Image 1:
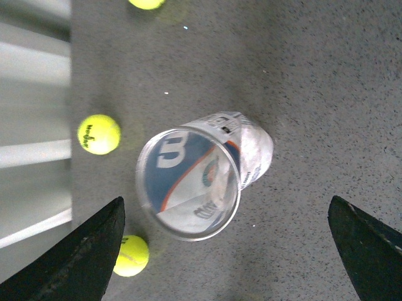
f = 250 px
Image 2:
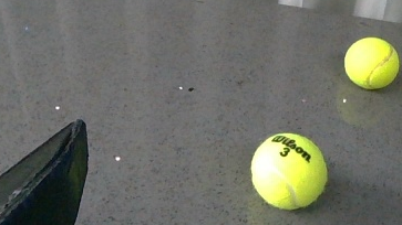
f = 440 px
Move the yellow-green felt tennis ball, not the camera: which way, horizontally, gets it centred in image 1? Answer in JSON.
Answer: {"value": "right"}
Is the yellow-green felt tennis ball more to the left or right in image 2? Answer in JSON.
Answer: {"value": "right"}
